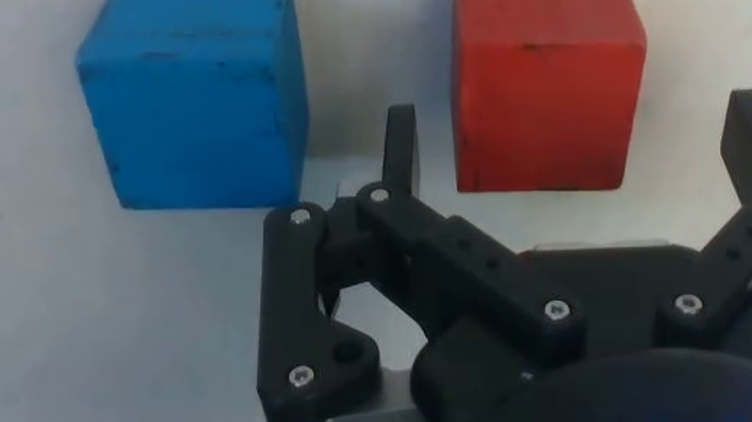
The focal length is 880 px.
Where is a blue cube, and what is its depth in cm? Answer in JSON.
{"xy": [194, 90], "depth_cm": 22.7}
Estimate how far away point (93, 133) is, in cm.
29.3
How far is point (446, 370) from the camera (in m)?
0.14
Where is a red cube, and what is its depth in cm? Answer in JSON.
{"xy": [547, 71], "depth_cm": 22.9}
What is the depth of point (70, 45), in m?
0.27
